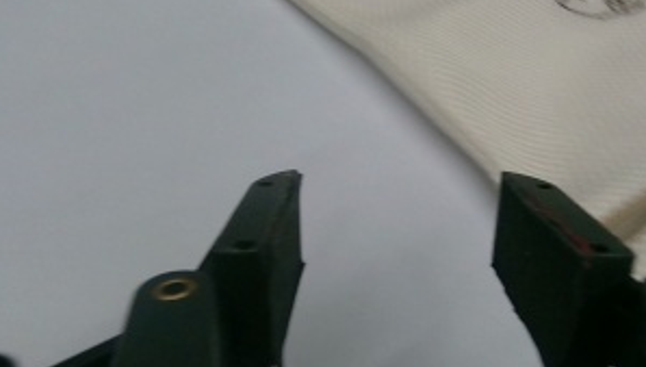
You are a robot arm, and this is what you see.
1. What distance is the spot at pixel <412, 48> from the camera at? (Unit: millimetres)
Depth: 226 millimetres.
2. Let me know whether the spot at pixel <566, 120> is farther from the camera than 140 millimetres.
Yes.
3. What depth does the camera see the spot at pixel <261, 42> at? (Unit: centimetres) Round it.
About 23 centimetres.
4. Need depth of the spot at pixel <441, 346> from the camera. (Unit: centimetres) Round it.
Approximately 14 centimetres.
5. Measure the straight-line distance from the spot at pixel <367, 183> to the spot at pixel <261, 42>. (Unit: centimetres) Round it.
I'd say 10 centimetres.
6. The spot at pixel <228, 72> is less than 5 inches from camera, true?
No.
